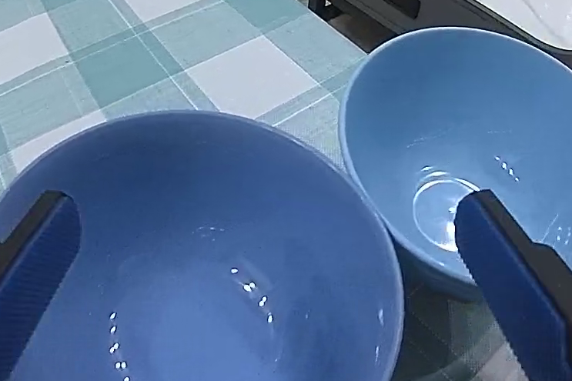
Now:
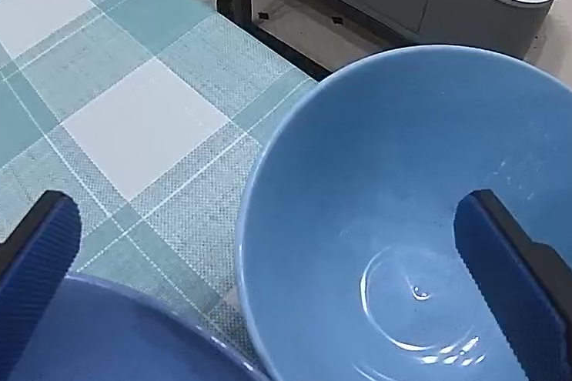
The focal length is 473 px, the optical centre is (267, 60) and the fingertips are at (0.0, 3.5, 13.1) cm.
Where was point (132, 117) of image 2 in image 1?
[243, 72]
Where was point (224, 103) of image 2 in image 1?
[315, 72]
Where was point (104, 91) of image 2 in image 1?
[222, 52]
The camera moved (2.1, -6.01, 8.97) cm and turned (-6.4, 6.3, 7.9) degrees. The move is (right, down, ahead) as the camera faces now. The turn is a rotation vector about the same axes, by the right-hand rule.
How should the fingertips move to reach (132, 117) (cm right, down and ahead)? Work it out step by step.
Match in image 1: (243, 72)
Lens distortion: small
With the camera's turn undone = (243, 72) rotated by (6.4, -6.3, -7.9) degrees = (189, 26)
Disparity in y = 26 - 117 = -91 px
Pixels from centre = 26 - 60 = -34 px
Depth = (focal length * move down - pixels from centre * move ahead) / disparity = (473 * (-6.01) - (-34) * 8.97) / (-91) = (-2842.73 - (-304.98)) / (-91) = -2537.75 / (-91) = 27.9 cm
Right of the camera ≈ -8.3 cm
Down from the camera ≈ 3.5 cm
From the fingertips = (right, down, depth) - fingertips = (-8.3, 3.5, 27.9) - (0.0, 3.5, 13.1) = (-8.3, 0.0, 14.8) cm
Would the fingertips close on that exact spot? no
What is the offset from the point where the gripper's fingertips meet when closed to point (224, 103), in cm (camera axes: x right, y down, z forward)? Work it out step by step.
Match in image 1: (315, 72)
Lens distortion: small
With the camera's turn undone = (315, 72) rotated by (6.4, -6.3, -7.9) degrees = (261, 16)
Disparity in y = 16 - 103 = -87 px
Pixels from centre = 16 - 60 = -44 px
Depth = (focal length * move down - pixels from centre * move ahead) / disparity = (473 * (-6.01) - (-44) * 8.97) / (-87) = (-2842.73 - (-394.68)) / (-87) = -2448.05 / (-87) = 28.1 cm
Right of the camera = (x - centre x) * depth / focal length = (224 - 267) * 28.1 / 473 = -2.6 cm
Down from the camera = (y - centre y) * depth / focal length = (103 - 60) * 28.1 / 473 = 2.6 cm
From the fingertips = (right, down, depth) - fingertips = (-2.6, 2.6, 28.1) - (0.0, 3.5, 13.1) = (-2.6, -0.9, 15.0) cm
Would the fingertips close on that exact spot? no
